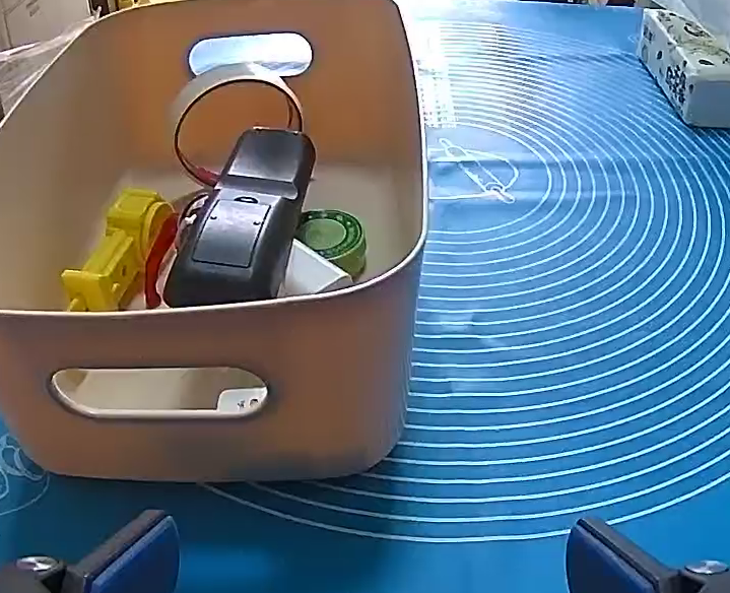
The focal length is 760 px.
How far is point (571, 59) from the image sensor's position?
63.2 centimetres

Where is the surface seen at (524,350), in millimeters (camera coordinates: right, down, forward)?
(79, 27, 372)

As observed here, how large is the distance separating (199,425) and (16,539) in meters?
0.11

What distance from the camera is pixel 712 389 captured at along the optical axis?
1.138ft

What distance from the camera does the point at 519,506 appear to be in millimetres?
304

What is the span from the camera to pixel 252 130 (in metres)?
0.44

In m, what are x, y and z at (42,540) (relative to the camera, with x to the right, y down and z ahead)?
(-0.141, 0.104, 0.297)

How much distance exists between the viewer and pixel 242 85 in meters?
0.48

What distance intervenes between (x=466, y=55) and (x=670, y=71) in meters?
0.18

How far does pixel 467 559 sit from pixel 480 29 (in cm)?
53.7

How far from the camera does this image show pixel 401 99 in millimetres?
407

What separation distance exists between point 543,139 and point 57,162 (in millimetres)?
328

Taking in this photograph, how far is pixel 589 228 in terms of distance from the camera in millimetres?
446

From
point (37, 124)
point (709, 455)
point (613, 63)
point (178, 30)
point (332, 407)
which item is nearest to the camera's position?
point (332, 407)

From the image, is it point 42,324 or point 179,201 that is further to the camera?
point 179,201

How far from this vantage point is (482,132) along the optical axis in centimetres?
53.6

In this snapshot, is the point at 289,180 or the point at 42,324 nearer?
the point at 42,324
